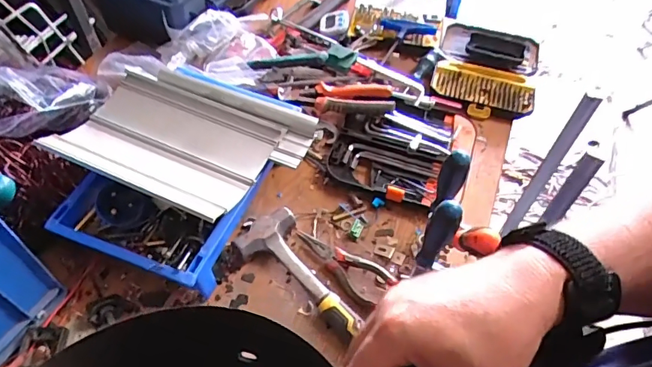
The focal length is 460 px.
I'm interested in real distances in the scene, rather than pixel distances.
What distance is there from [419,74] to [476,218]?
0.939 ft

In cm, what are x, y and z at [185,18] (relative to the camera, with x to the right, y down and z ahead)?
(-25.1, -29.5, 82.7)

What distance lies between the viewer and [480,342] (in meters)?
0.232

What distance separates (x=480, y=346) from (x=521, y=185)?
4.613 ft

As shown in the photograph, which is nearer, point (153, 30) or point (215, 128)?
point (215, 128)

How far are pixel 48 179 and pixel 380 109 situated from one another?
1.602 ft

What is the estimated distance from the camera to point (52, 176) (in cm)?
59.6

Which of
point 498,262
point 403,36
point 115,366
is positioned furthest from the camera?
point 403,36

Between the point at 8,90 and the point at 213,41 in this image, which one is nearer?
the point at 8,90

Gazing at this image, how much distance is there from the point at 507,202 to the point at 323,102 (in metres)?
0.962

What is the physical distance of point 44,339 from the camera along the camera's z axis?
0.554 m

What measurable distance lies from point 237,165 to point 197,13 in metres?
0.379

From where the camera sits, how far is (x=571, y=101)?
5.879 feet

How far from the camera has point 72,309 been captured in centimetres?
58.3

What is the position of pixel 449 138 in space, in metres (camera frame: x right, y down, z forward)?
(0.196, -0.072, 0.739)

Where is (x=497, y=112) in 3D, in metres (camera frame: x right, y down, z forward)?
(0.291, -0.121, 0.790)

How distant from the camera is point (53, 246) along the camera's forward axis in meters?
0.625

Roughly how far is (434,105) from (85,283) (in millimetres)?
593

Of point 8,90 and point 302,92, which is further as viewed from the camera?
point 302,92

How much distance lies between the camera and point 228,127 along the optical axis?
2.026 feet

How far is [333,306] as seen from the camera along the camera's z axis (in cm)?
57.6

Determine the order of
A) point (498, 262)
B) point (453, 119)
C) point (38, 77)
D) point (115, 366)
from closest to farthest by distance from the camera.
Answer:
point (498, 262), point (115, 366), point (38, 77), point (453, 119)

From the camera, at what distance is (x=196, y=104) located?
633 millimetres
